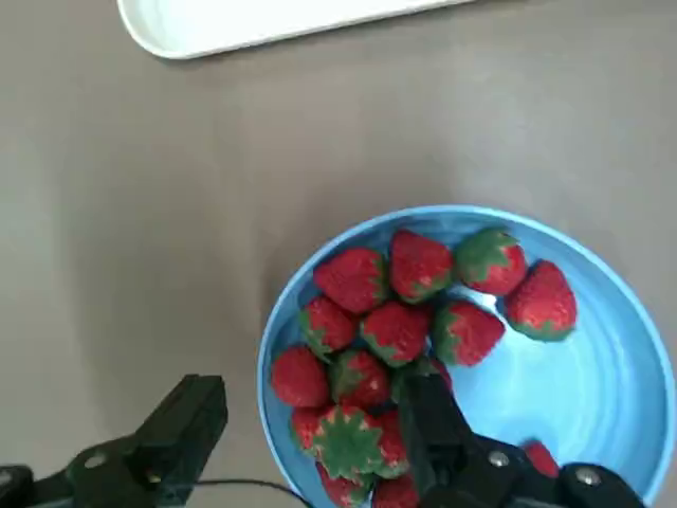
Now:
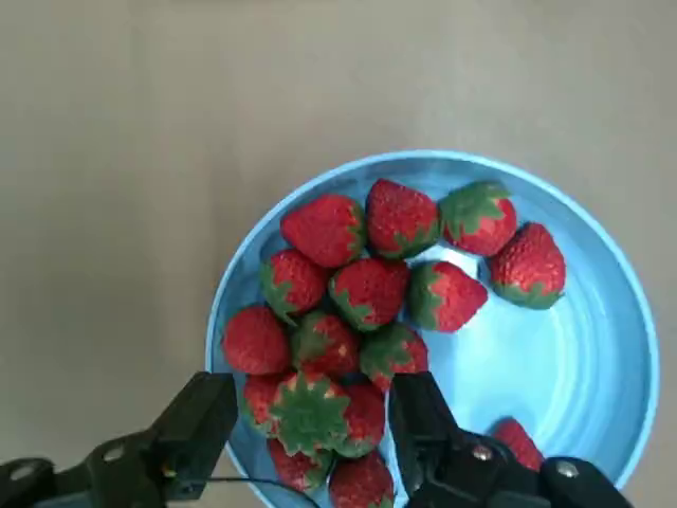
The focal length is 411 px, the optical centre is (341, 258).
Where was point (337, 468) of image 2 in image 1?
[378, 486]
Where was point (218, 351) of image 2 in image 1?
[268, 387]
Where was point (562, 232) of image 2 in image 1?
[572, 269]
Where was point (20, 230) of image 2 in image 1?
[100, 285]
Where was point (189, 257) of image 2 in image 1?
[239, 302]
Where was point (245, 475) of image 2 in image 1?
[298, 492]
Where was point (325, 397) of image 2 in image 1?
[360, 428]
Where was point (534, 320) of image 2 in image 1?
[552, 351]
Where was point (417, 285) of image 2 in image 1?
[438, 325]
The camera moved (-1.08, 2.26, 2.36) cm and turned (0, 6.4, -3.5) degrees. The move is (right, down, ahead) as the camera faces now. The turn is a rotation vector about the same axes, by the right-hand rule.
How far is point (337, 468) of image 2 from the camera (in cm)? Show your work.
In image 1: (378, 486)
Lens distortion: small
Corrected for the turn = (378, 486) rotated by (0, -6.4, 3.5) degrees = (318, 486)
Parallax in x = 318 - 337 = -19 px
Pixels from centre = 318 - 341 = -23 px
Depth = (focal length · move right - pixels from centre · move ahead) / parallax = (411 · (-1.08) - (-23) · 2.36) / (-19) = (-443.88 - (-54.28)) / (-19) = -389.6 / (-19) = 20.5 cm
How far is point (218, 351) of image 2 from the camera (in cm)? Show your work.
In image 1: (268, 387)
Lens distortion: small
Corrected for the turn = (268, 387) rotated by (0, -6.4, 3.5) degrees = (211, 384)
Parallax in y = 384 - 351 = 33 px
Pixels from centre = 384 - 258 = 126 px
Depth = (focal length · move down - pixels from centre · move ahead) / parallax = (411 · 2.26 - 126 · 2.36) / 33 = (928.86 - 297.36) / 33 = 631.5 / 33 = 19.1 cm
